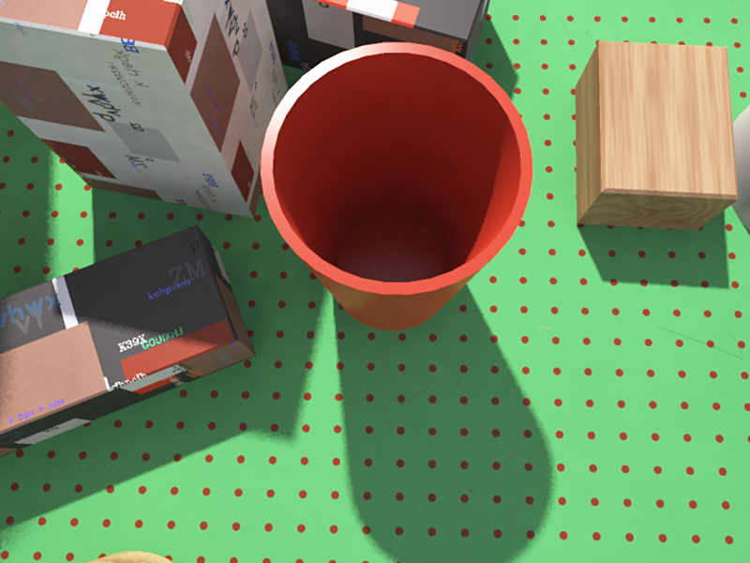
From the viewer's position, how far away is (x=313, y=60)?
292 mm

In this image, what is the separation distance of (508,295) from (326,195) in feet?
0.28

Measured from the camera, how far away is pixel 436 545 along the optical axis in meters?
0.26

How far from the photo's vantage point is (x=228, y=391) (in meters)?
0.27

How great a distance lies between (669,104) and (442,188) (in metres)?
0.09

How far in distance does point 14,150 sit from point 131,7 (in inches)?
6.03

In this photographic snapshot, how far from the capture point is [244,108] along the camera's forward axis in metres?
0.24

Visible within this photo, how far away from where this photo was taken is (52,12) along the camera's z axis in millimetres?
173

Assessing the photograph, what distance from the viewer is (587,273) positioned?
28.0 centimetres

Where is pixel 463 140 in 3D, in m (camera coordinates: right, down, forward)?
(0.027, -0.042, 0.213)

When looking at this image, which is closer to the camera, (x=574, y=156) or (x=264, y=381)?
(x=264, y=381)

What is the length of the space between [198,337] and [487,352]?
109mm

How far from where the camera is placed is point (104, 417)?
0.27 meters

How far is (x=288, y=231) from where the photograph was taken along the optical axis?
177 millimetres

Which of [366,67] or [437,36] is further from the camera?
[437,36]

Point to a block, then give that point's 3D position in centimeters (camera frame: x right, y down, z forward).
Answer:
(654,136), at (10.1, -5.2, 25.5)

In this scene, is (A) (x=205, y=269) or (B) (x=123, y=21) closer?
(B) (x=123, y=21)

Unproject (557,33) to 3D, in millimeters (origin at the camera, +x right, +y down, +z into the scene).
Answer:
(79, -107, 307)
